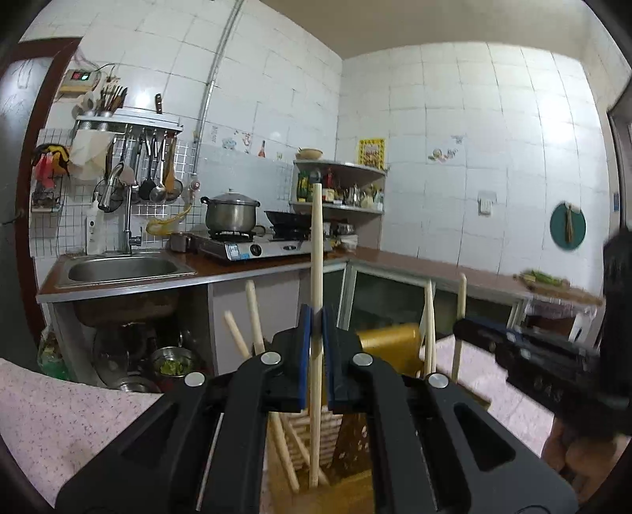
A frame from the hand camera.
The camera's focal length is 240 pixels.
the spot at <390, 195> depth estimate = 1873 millimeters
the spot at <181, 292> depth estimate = 846 millimeters
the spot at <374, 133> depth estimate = 1906 millimeters
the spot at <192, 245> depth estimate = 1097 millimeters
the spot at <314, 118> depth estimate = 1874 millimeters
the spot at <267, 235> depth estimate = 1474 millimeters
